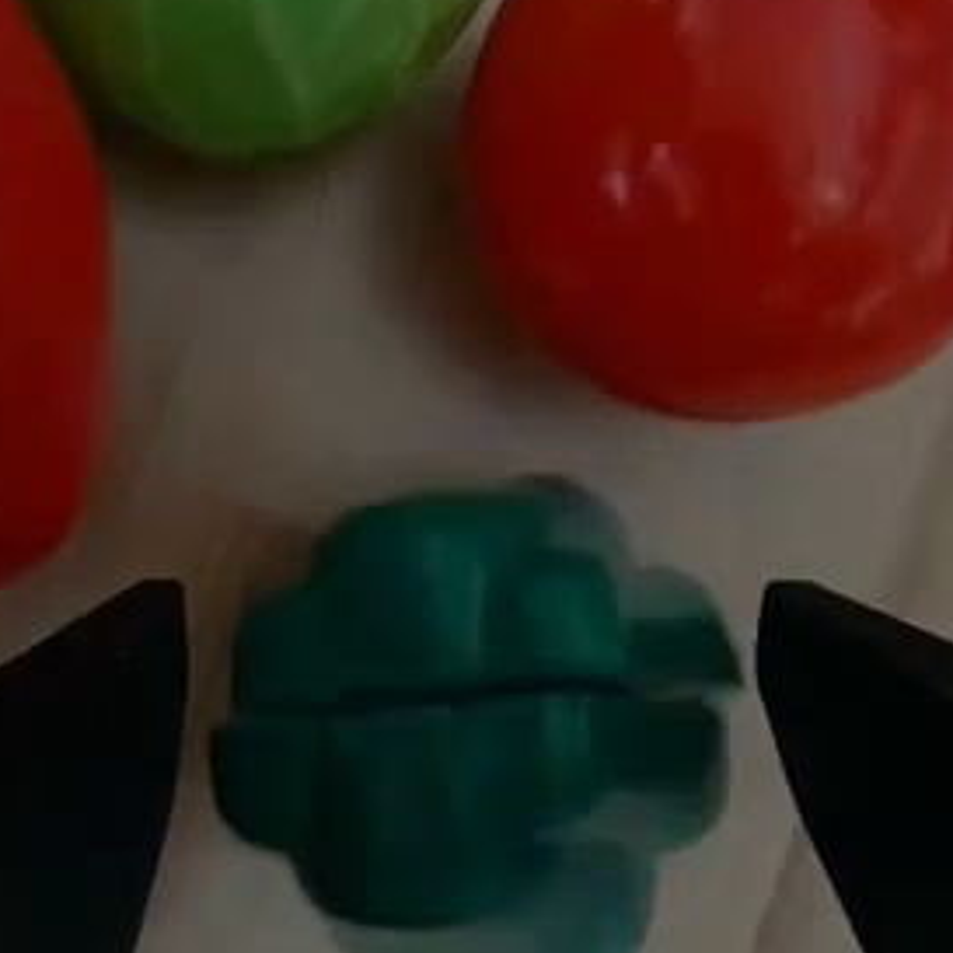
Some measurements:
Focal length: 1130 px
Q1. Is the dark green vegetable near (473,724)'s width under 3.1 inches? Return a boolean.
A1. True

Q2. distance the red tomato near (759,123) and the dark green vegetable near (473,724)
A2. 2 inches

